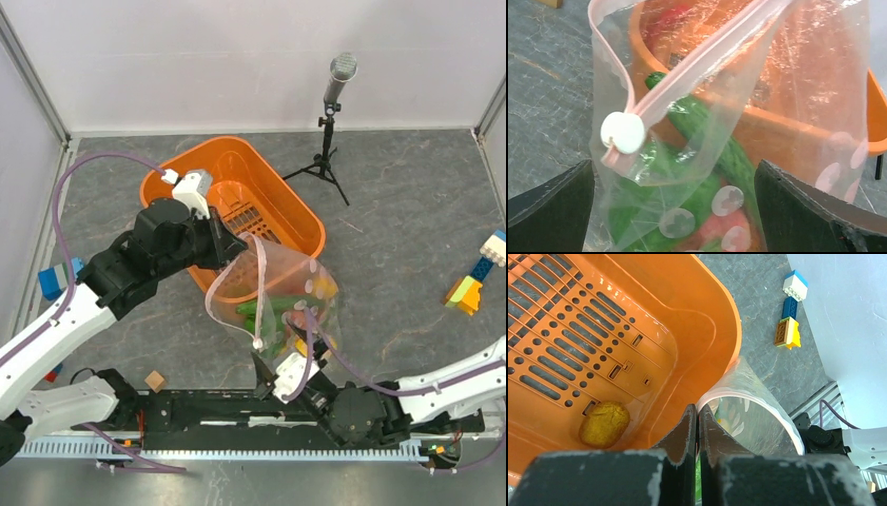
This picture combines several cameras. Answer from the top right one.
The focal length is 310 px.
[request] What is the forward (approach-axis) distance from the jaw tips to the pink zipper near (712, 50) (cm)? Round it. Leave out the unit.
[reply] 3
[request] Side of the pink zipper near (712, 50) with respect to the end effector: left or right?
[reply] right
